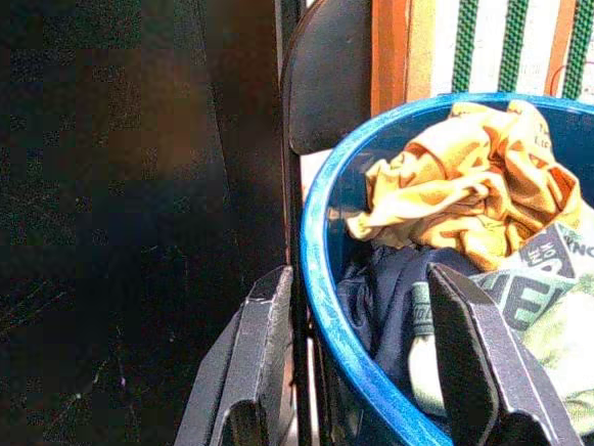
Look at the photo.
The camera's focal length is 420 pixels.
**Question:** Distance between the point at (584, 321) and the point at (312, 305) please
(A) 11.9 centimeters
(B) 5.7 centimeters
**Answer:** (A) 11.9 centimeters

**Question:** I'd like the distance from the camera to the point at (312, 305).
(A) 19.6 centimeters
(B) 12.4 centimeters
**Answer:** (A) 19.6 centimeters

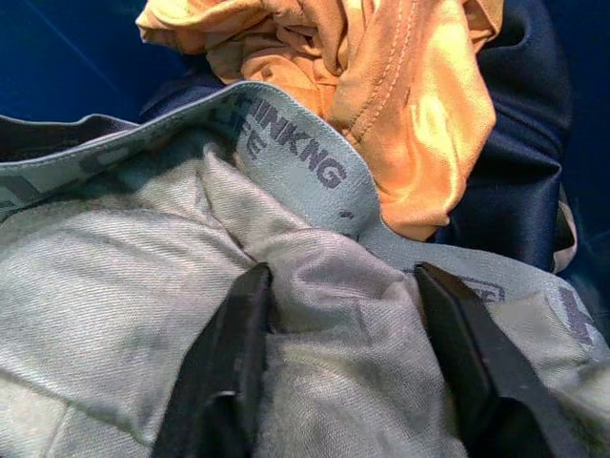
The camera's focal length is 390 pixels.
**Question:** Distance between the point at (273, 370) and the point at (355, 407) please
(A) 0.4 centimeters
(B) 0.9 centimeters
(C) 2.0 centimeters
(D) 0.2 centimeters
**Answer:** (C) 2.0 centimeters

**Question:** I'd like the distance from the camera to the point at (234, 255).
(A) 10.9 centimeters
(B) 7.4 centimeters
(C) 16.1 centimeters
**Answer:** (A) 10.9 centimeters

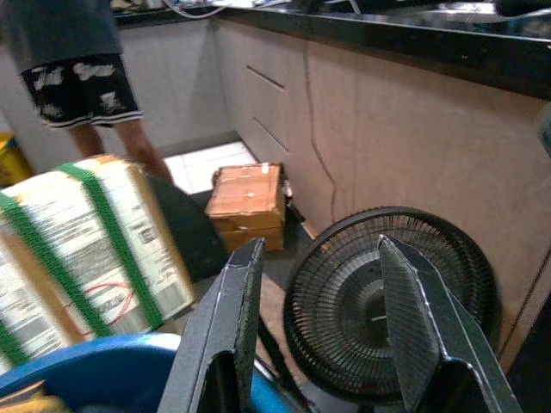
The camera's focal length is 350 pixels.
**Question:** Distance between the point at (116, 221) and the point at (444, 157) please
(A) 48.6 centimeters
(B) 29.3 centimeters
**Answer:** (A) 48.6 centimeters

**Question:** I'd like the distance from the camera to the point at (448, 126).
(A) 30.9 centimeters
(B) 92.0 centimeters
(C) 53.3 centimeters
**Answer:** (C) 53.3 centimeters

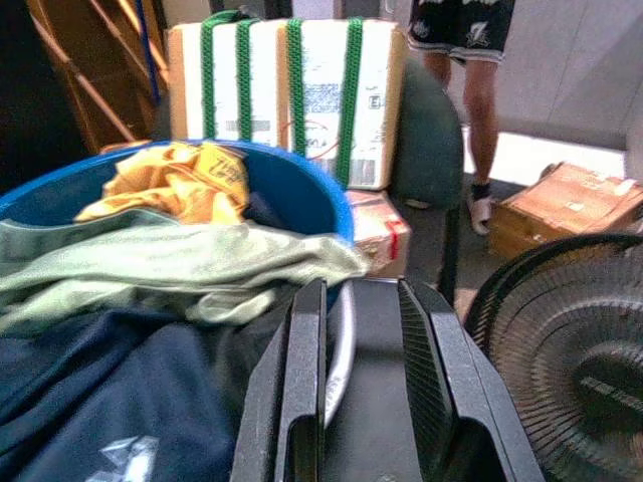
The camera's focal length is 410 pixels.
**Question:** Distance between the point at (391, 112) and the point at (523, 262) please
(A) 10.6 centimeters
(B) 47.2 centimeters
(C) 22.4 centimeters
**Answer:** (C) 22.4 centimeters

**Question:** I'd like the distance from the camera to the point at (95, 332).
(A) 10.0 centimeters
(B) 46.4 centimeters
(C) 4.6 centimeters
(D) 21.5 centimeters
**Answer:** (D) 21.5 centimeters

